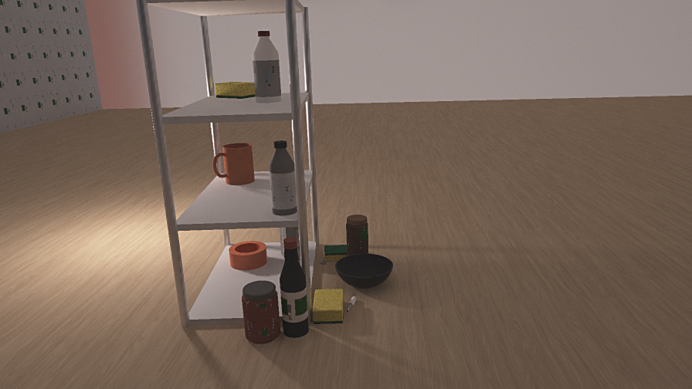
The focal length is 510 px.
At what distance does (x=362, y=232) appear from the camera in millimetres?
1482

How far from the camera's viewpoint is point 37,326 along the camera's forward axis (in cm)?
124.7

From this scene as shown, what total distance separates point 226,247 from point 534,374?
1.028 m

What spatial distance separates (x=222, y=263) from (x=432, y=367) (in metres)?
0.761

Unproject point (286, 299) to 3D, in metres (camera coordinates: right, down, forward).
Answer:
(-0.133, 0.238, 1.141)

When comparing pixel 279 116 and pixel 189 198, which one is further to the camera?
pixel 189 198

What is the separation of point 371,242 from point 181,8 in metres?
0.923

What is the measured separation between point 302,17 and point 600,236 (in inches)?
47.49

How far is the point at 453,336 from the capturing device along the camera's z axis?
1.150 metres

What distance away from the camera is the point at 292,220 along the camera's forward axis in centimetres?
116.1

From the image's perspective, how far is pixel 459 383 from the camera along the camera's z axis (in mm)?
994

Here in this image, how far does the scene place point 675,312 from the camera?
4.014 ft

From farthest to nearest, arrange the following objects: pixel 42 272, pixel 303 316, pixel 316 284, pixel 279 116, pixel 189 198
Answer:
pixel 189 198 > pixel 42 272 > pixel 316 284 > pixel 303 316 > pixel 279 116

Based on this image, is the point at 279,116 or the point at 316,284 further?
the point at 316,284

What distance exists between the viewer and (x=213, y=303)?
130.1 cm

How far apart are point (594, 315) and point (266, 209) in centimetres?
83.7

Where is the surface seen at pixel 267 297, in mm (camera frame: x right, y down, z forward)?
(-174, 228, 1119)

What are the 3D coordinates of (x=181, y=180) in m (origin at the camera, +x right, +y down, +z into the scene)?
(-0.845, -0.074, 2.600)

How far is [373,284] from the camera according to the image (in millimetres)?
1353

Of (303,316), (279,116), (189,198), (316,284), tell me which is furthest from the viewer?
(189,198)

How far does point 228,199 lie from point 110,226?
86.3 centimetres

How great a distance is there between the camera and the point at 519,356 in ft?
3.520

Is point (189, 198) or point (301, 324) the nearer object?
point (301, 324)
